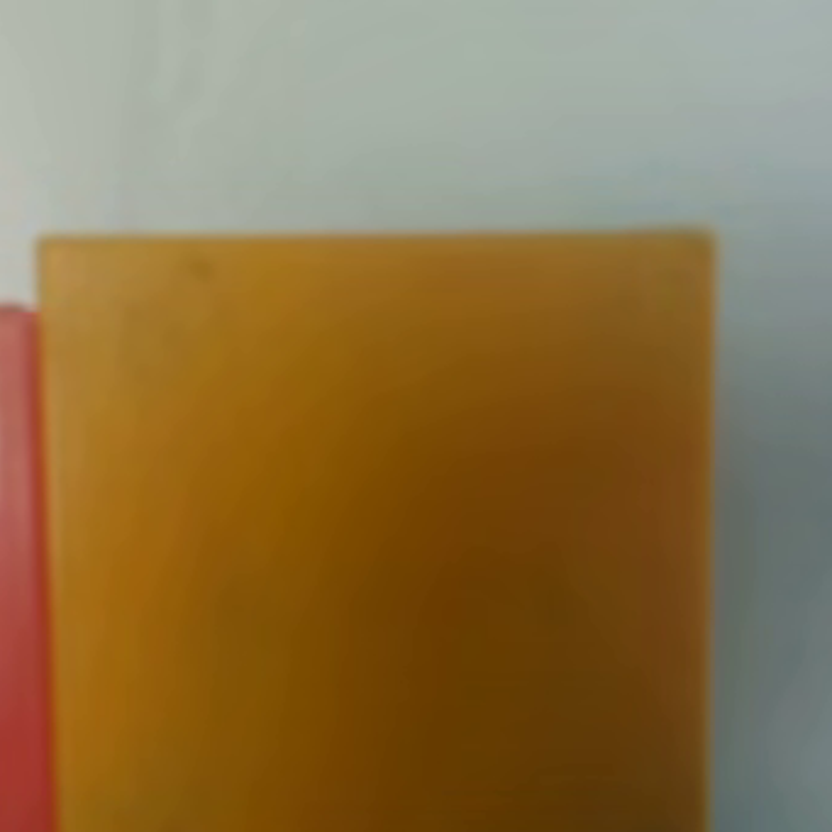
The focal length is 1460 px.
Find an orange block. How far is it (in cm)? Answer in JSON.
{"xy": [379, 489], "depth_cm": 9.4}
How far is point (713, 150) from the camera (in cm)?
12.7
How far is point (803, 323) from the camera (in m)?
0.13
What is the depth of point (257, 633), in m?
0.09
